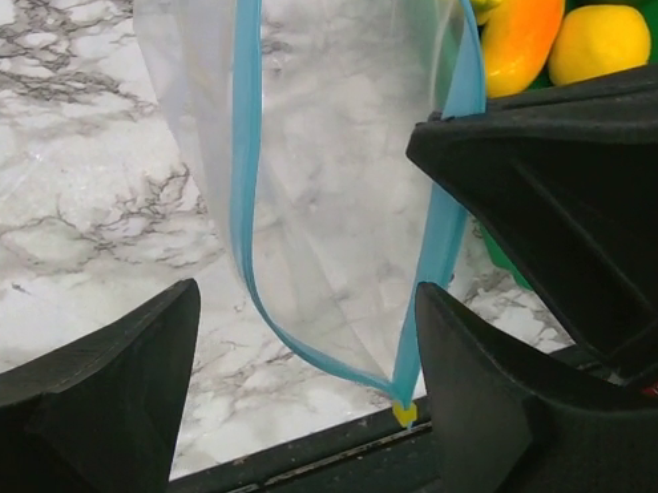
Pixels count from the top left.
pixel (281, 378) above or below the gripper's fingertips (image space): Below.
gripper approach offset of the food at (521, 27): 29.7 centimeters.
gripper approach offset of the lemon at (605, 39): 28.7 centimeters.
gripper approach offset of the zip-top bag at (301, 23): 30.8 centimeters.
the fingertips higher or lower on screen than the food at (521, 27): Lower.
